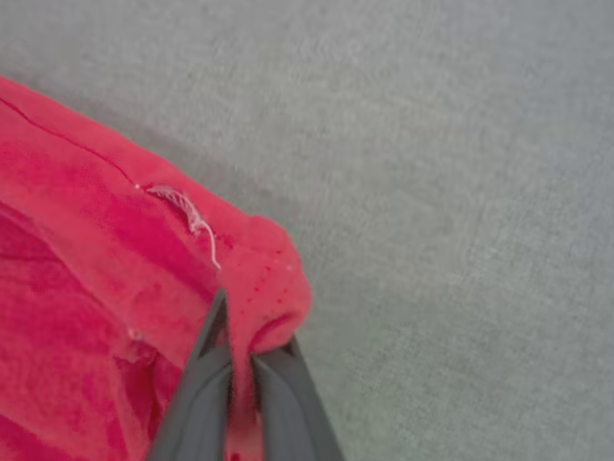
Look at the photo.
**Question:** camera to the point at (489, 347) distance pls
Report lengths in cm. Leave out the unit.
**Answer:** 19.2

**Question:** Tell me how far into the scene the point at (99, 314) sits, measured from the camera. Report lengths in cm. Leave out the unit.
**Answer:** 15.7

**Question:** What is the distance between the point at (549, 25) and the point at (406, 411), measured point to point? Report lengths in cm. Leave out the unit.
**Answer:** 22.7

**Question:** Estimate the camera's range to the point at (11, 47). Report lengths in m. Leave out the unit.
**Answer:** 0.194

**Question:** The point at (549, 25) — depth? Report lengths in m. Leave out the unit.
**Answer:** 0.250

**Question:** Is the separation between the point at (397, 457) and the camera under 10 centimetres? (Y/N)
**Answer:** N

